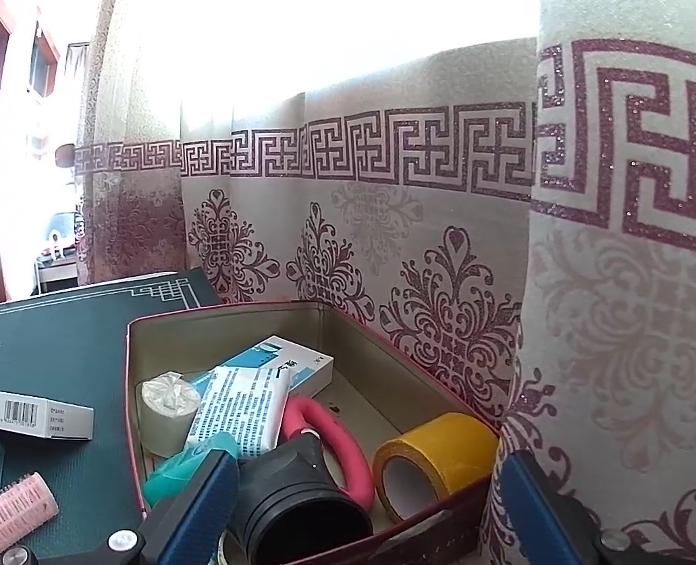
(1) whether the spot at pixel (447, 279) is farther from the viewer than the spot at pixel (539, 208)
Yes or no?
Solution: Yes.
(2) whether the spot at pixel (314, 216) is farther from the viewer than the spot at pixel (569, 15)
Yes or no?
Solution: Yes.
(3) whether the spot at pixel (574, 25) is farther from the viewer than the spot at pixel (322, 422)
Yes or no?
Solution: No.
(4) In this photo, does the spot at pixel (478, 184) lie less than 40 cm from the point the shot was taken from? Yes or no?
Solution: Yes.
